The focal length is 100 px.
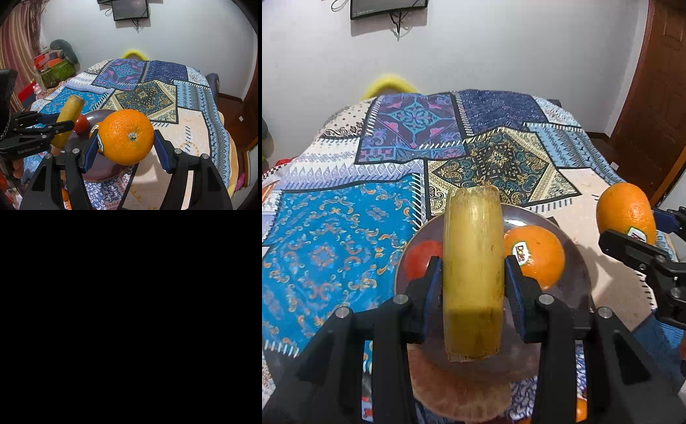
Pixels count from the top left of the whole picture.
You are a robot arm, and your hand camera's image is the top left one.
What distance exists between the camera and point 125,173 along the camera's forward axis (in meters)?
0.162

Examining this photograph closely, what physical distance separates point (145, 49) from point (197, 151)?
1193mm

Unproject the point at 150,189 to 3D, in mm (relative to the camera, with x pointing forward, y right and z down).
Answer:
(134, 46, 153)

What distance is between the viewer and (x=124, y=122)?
0.089 metres

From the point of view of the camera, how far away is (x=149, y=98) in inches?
12.46

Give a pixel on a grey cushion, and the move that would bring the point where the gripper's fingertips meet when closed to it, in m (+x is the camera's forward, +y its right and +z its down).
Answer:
(64,49), offset (0.964, -0.920, -0.886)

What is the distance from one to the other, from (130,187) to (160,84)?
1.095 ft

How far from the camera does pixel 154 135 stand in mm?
98

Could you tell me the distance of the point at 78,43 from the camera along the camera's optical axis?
1146 millimetres

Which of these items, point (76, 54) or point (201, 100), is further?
point (76, 54)

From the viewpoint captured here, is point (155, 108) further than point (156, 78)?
No

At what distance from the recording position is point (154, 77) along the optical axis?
1.246 feet

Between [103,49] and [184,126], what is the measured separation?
1336 millimetres

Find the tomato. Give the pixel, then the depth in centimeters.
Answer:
[81, 124], 22.4 centimeters

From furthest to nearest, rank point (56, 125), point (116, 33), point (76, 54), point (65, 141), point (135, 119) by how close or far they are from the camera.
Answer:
point (76, 54)
point (116, 33)
point (65, 141)
point (56, 125)
point (135, 119)

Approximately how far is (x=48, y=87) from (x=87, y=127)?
1.600 metres

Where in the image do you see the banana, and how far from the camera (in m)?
(69, 116), 0.156 m

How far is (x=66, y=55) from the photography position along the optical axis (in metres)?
1.170

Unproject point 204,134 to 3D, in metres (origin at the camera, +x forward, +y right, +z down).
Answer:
(0.189, 0.198, 0.070)

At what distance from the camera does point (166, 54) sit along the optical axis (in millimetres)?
1020
